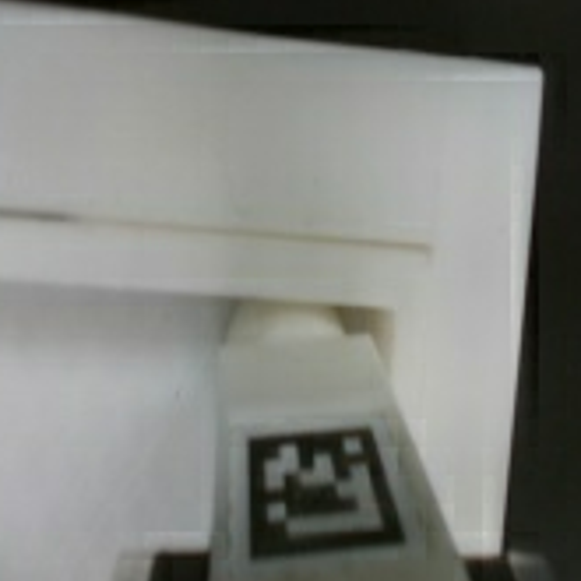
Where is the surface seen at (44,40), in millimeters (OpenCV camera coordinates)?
(-44, -25, 101)

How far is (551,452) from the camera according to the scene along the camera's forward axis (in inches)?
6.07

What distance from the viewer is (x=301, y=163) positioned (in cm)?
10.8

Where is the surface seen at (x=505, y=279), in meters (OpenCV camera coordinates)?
(0.045, -0.001, 0.116)

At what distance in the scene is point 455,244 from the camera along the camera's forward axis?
0.373 ft

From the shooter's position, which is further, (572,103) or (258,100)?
(572,103)

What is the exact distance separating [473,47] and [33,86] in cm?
9.9

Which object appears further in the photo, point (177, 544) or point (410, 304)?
point (177, 544)

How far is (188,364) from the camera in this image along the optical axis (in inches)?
5.41

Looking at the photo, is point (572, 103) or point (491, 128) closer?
point (491, 128)

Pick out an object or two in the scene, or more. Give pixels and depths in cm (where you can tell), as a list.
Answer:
- white square panel (174, 160): 10.6 cm
- held leg block (318, 477)

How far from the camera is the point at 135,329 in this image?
0.135 m

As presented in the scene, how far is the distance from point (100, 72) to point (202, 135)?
0.019 m

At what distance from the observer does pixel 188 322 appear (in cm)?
13.6

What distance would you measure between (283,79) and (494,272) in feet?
0.161

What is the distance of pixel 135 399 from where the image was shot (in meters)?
0.137

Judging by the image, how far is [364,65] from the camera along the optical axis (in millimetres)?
107

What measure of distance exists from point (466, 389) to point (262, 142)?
0.171ft
